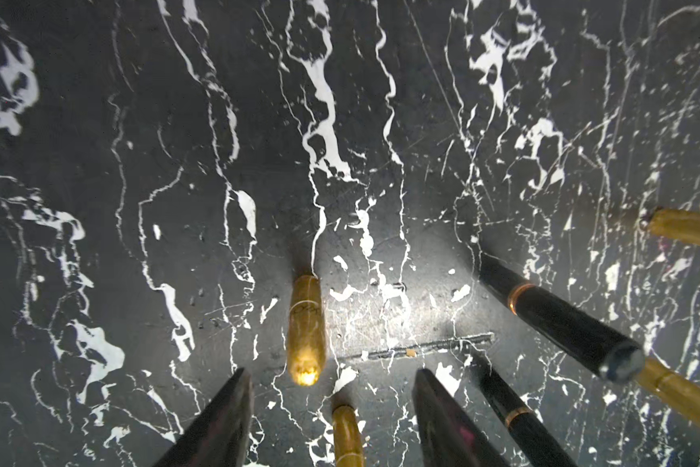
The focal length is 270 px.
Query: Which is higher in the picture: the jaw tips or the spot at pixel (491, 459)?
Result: the jaw tips
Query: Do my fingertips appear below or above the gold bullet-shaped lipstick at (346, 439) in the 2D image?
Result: above
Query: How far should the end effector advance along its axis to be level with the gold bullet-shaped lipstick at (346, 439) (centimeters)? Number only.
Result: 3.8
